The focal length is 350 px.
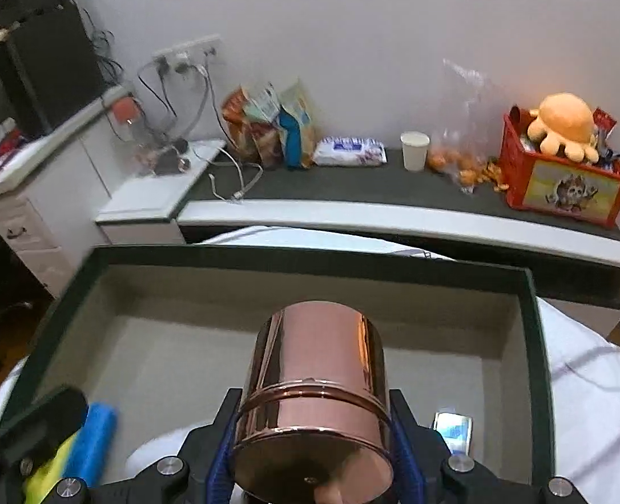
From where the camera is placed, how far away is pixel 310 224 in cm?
78.1

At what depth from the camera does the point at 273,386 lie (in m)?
0.09

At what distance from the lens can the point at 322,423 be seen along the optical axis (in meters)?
0.07

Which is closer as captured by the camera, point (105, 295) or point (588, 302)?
point (105, 295)

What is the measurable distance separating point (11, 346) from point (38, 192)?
103.1cm

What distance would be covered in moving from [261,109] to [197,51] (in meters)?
0.29

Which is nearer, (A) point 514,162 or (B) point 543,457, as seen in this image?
(B) point 543,457

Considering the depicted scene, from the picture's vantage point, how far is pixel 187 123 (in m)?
1.07

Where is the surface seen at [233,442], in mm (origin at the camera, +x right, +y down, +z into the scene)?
(-20, 48, 78)

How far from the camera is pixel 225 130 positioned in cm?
106.6

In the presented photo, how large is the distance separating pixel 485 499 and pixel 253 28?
103.9 centimetres

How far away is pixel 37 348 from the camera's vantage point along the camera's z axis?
0.17 metres

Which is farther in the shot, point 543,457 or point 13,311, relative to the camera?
point 13,311

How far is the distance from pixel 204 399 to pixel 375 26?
900 mm

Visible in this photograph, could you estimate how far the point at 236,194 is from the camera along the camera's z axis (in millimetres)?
908

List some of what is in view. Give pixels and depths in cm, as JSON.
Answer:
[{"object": "box", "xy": [530, 354], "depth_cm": 13.6}, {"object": "copper-coloured metal cup", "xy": [316, 400], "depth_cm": 8.1}]

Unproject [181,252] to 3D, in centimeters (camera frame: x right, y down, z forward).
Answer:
(-7.9, -0.2, 20.7)

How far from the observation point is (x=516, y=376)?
147mm
